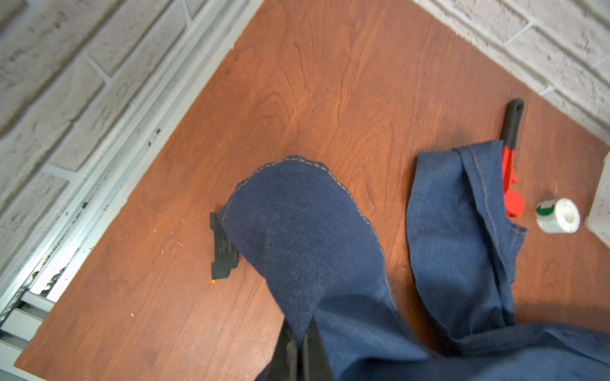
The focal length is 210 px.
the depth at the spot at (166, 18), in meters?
Approx. 0.296 m
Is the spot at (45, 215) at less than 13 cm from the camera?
No
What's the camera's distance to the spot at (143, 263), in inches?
Approx. 9.8 in
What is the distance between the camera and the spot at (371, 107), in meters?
Approx. 0.348 m
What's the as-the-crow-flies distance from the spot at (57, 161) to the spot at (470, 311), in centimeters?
Approx. 57.0 cm
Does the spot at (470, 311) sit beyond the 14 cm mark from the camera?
Yes
